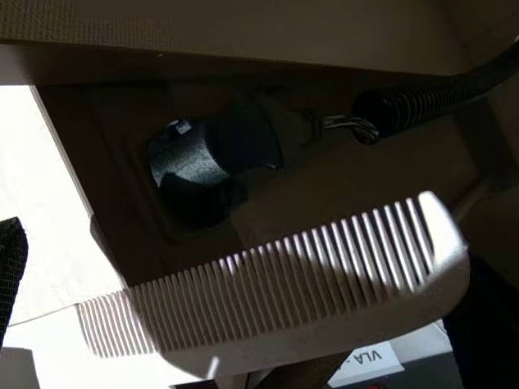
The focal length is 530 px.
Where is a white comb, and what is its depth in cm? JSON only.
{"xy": [339, 287], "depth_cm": 10.5}
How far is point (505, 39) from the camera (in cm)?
69.0
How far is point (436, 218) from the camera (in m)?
0.090
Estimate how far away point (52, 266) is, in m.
0.159
